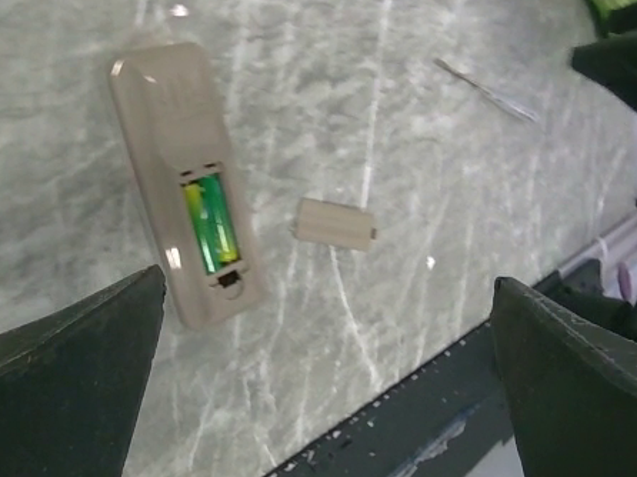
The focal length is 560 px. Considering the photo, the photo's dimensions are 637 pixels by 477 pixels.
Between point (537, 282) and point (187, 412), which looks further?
point (537, 282)

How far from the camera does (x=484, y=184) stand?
1.482 ft

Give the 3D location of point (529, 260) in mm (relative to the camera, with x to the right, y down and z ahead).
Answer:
(197, 21, 513)

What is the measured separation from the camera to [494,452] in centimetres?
49.2

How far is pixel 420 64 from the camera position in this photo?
15.13 inches

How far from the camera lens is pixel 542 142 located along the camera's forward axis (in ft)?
1.676

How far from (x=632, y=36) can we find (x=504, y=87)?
0.468ft

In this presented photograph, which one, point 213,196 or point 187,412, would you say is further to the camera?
point 187,412

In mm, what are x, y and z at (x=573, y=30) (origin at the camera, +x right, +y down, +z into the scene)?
(255, -208, 537)

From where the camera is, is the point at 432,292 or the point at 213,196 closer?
the point at 213,196

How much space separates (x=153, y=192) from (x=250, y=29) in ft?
0.349

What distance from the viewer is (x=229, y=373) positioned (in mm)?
304

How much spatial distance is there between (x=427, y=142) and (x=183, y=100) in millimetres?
204

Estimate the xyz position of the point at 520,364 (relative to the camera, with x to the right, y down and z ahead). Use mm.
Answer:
(45, 28, 123)

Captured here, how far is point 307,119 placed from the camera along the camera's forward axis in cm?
32.3

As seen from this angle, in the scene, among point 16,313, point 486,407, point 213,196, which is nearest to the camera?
point 16,313

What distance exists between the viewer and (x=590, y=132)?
582mm

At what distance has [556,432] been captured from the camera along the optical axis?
0.334ft

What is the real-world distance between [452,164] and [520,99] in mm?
118

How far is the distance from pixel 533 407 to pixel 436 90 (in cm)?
32.1

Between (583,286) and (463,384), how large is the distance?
0.710 feet

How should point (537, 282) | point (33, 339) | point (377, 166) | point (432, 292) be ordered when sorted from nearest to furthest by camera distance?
point (33, 339) < point (377, 166) < point (432, 292) < point (537, 282)

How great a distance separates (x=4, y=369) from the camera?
8.6 centimetres
